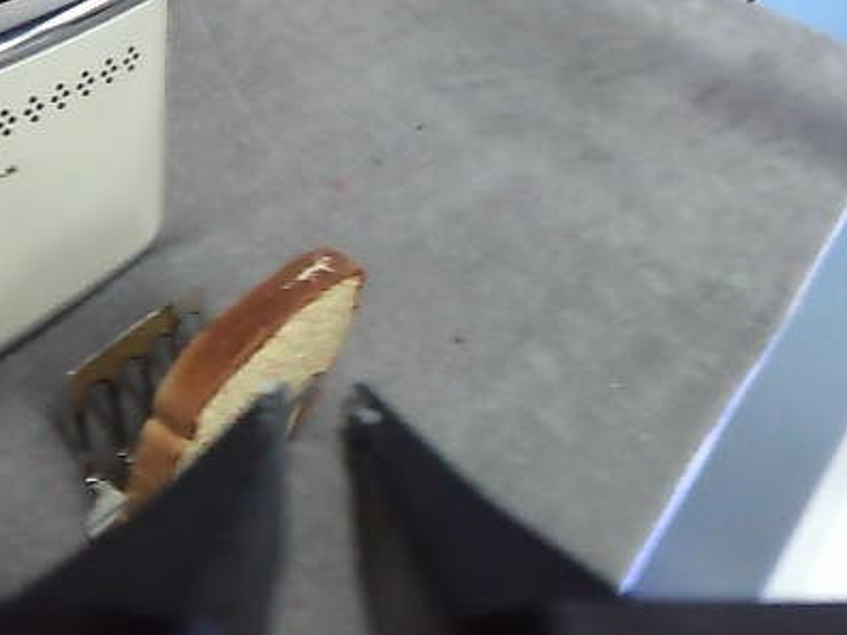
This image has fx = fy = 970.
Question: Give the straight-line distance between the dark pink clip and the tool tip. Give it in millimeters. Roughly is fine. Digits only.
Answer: not visible

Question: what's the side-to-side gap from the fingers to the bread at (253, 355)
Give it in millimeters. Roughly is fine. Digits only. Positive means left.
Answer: 21

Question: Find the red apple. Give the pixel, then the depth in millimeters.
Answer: red apple not visible

